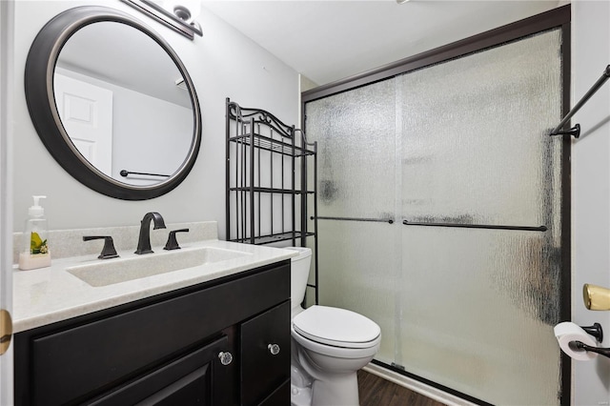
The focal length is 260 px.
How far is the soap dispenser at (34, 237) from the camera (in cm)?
79.4
